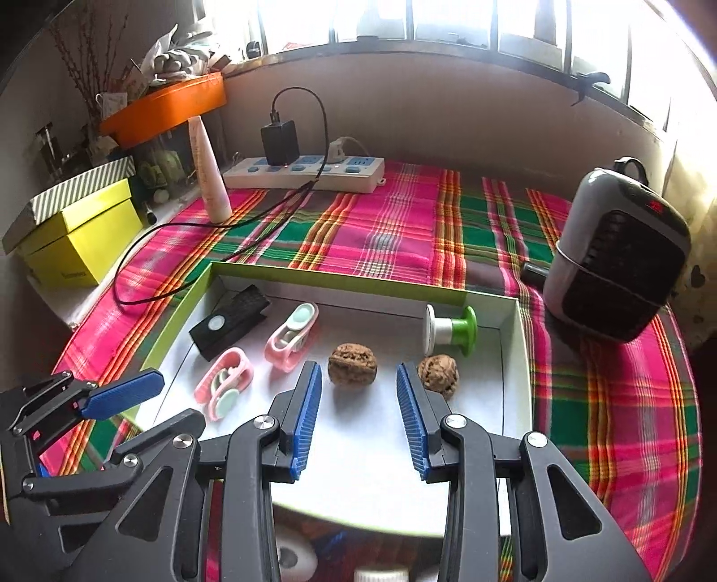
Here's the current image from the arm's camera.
Operator: Which is the closer of the two, the spot at pixel (347, 356) or the spot at pixel (292, 232)?
(a) the spot at pixel (347, 356)
(b) the spot at pixel (292, 232)
Robot: a
Operator: For this image, is the camera closer to the spot at pixel (313, 455) or not, when compared with the spot at pixel (196, 412)?
(a) Yes
(b) No
Robot: b
Operator: depth from camera for the spot at pixel (412, 189)
(a) 0.343 m
(b) 0.600 m
(c) 1.051 m
Robot: a
Operator: Straight-line distance, the spot at pixel (347, 356) to the spot at pixel (292, 232)?
(a) 0.265 m
(b) 0.177 m
Robot: b
Operator: Could you figure out which of the spot at pixel (145, 321) and the spot at pixel (217, 349) is farther away?
(a) the spot at pixel (217, 349)
(b) the spot at pixel (145, 321)
Robot: b
Operator: dist the spot at pixel (217, 349) to the spot at pixel (412, 189)?
(a) 1.082 m
(b) 0.159 m
(c) 0.571 m
(d) 0.302 m
Robot: d
Operator: What's the length of the vector from the spot at pixel (313, 455) to the spot at pixel (145, 321)?
(a) 0.458 m
(b) 0.213 m
(c) 0.046 m
(d) 0.099 m
Robot: b
